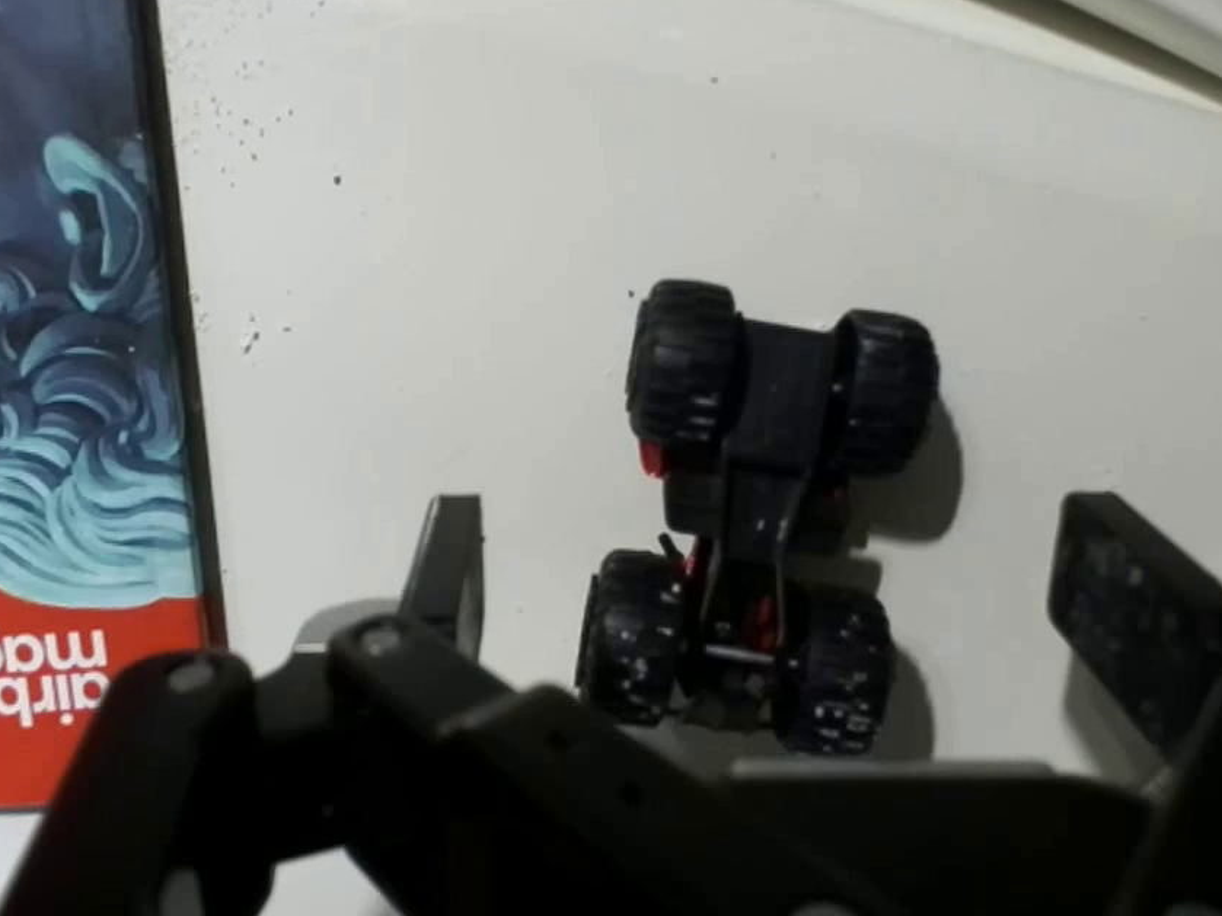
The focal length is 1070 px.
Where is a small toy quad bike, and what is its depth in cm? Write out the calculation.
Location: (777, 411)
Endpoints: (725, 720), (790, 328)
Span in the image = √((790 − 725)² + (720 − 328)²) = 397 px
Physical span ≈ 7.3 cm
Distance from the camera = focal length × physical span / span in the image = 1070 × 7.3 / 397 = 19.7 cm
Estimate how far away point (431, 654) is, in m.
0.112
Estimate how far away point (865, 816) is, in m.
0.090
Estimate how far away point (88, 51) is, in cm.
21.2
